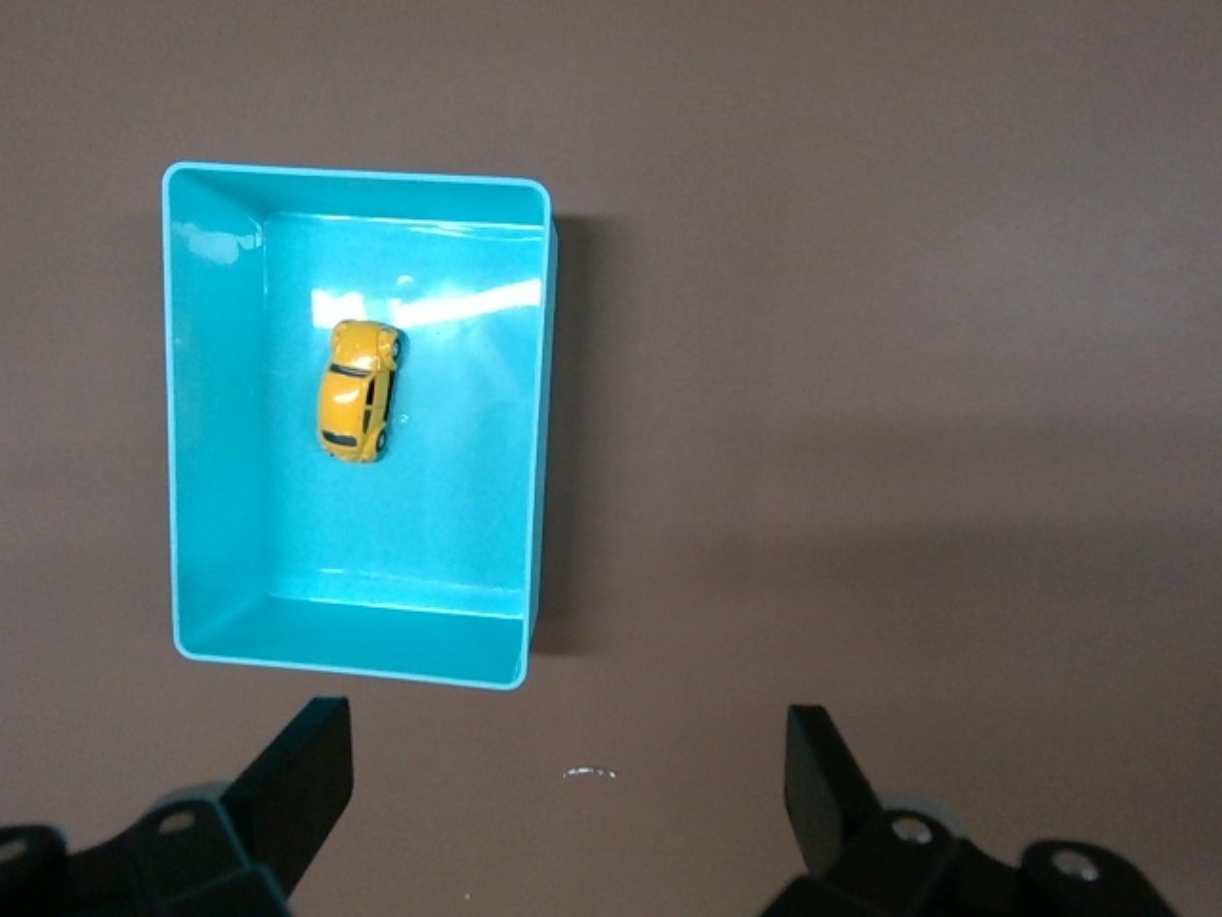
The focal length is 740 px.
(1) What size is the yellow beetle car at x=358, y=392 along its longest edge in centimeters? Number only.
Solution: 10.3
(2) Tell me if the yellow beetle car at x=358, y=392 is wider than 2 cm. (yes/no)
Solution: yes
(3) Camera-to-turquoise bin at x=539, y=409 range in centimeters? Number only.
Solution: 47.1
